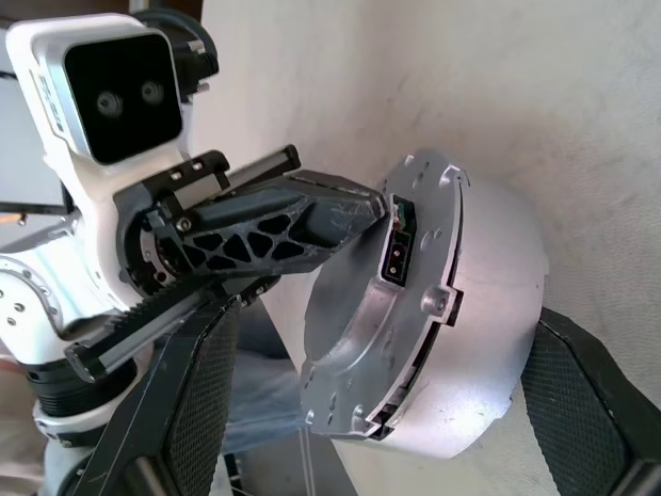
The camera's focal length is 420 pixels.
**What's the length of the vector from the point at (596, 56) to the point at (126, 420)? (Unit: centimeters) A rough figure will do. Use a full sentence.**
Measured in 3D, the distance from the point at (596, 56) to the point at (126, 420) is 13 cm.

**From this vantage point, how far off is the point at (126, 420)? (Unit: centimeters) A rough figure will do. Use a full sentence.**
The point at (126, 420) is at a depth of 6 cm.

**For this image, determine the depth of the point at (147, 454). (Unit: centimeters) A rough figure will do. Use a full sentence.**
The camera's distance to the point at (147, 454) comes out to 6 cm.

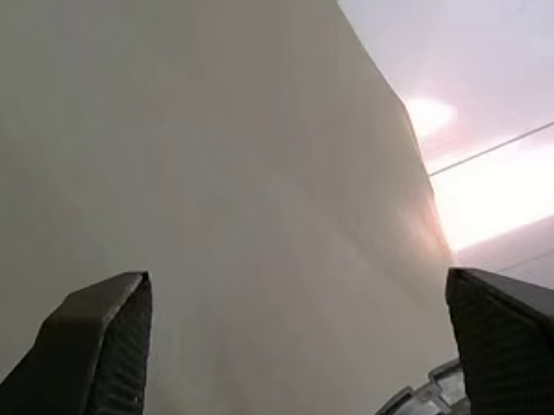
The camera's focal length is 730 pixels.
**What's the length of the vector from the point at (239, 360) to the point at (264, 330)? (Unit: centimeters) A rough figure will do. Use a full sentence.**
Measured in 3D, the distance from the point at (239, 360) to the point at (264, 330) is 3 cm.

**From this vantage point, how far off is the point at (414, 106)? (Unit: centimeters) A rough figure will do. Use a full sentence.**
The point at (414, 106) is at a depth of 86 cm.

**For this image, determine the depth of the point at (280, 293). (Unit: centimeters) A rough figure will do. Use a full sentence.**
The camera's distance to the point at (280, 293) comes out to 34 cm.

